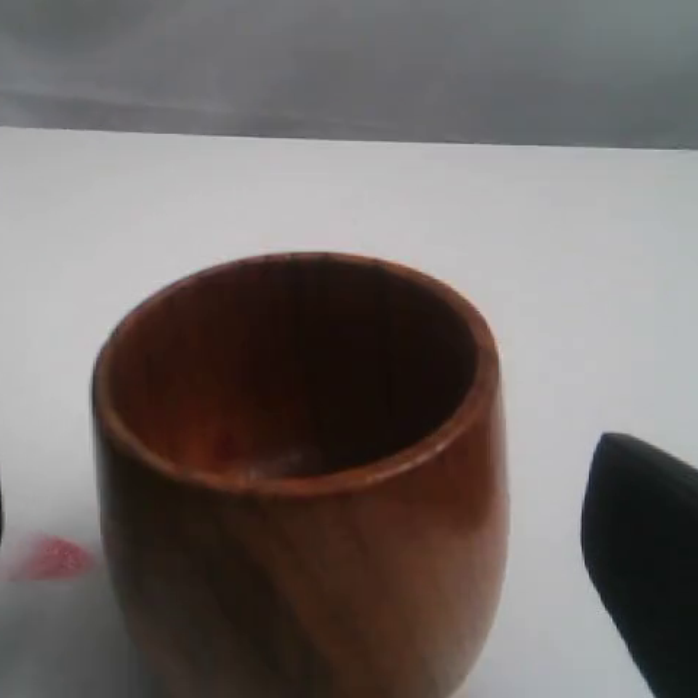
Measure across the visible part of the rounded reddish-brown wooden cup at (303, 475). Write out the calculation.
True size ~ 6.4 cm
Edge pixels: (98, 475), (506, 475)
Size in the image = 506 - 98 = 408 px
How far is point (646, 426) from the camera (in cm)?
21.1
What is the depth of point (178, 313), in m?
0.137
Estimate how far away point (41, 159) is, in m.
0.414
